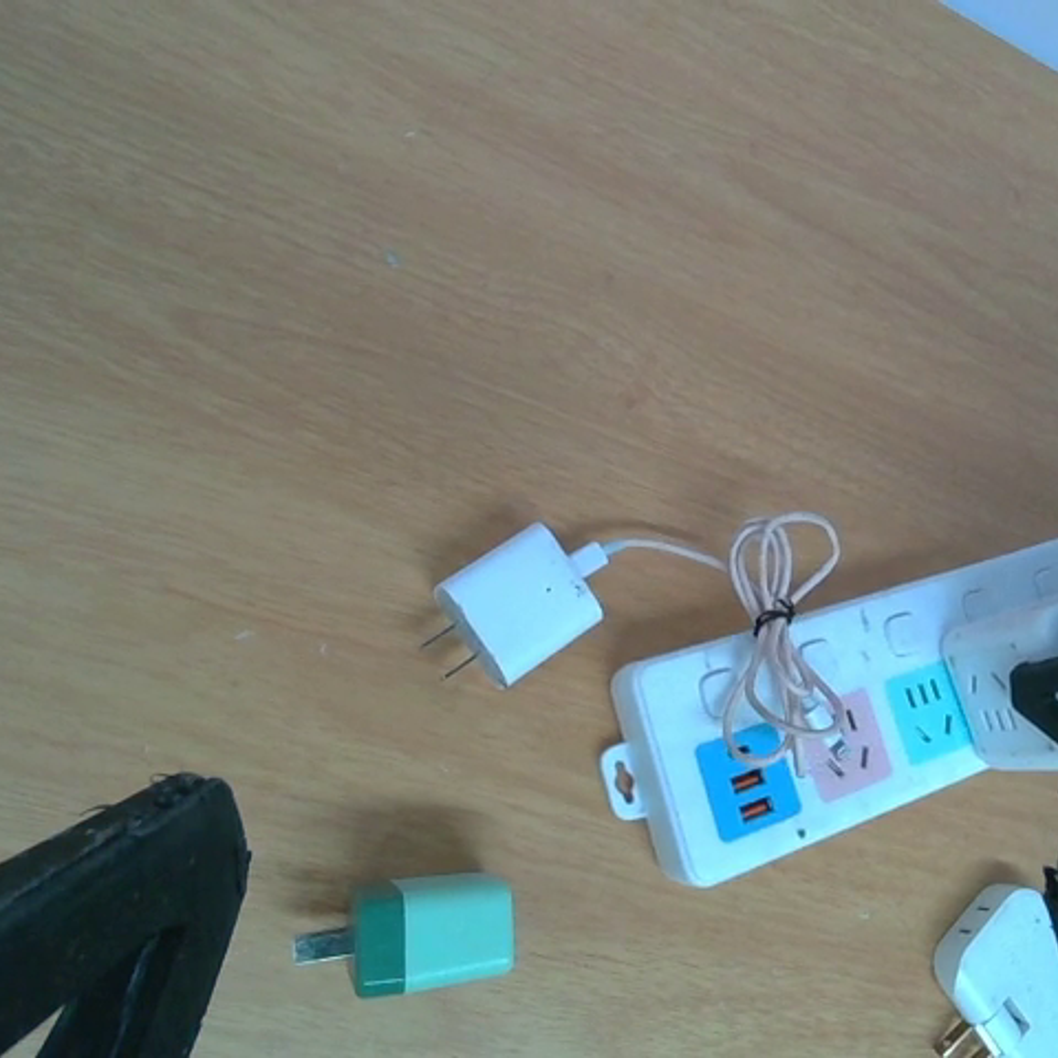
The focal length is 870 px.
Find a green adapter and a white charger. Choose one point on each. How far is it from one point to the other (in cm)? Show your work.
Green adapter: at (428, 933), depth ≈ 24.2 cm
White charger: at (516, 602), depth ≈ 29.2 cm
Gap across the image ≈ 9.1 cm
Depth gap = 29.2 - 24.2 = 5.0 cm
Straight-line distance = sqrt(gap across the image^2 + depth gap^2) = sqrt(9.1^2 + 5.0^2) = 10.4 cm
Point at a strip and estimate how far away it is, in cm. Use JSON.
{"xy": [821, 664], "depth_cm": 32.0}
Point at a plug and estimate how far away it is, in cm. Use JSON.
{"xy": [992, 693], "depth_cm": 31.8}
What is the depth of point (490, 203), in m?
0.361
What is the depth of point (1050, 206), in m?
0.487
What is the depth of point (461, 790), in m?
0.295
